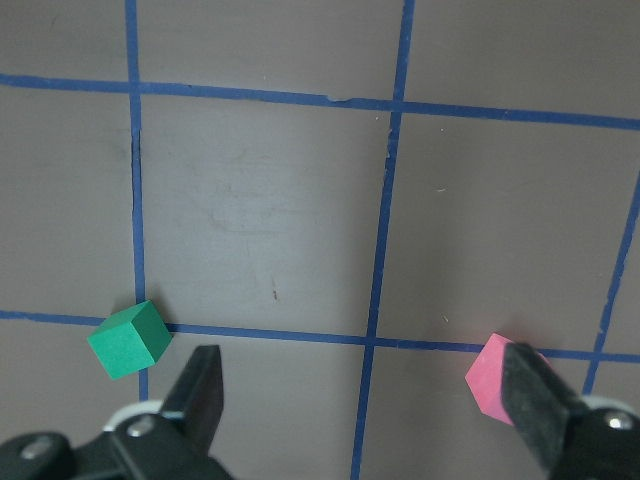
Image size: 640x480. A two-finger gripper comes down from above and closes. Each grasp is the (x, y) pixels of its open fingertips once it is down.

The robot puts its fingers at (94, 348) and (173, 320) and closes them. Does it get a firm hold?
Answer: Yes

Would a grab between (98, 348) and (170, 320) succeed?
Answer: Yes

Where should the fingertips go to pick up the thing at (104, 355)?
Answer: [[95, 313], [174, 355]]

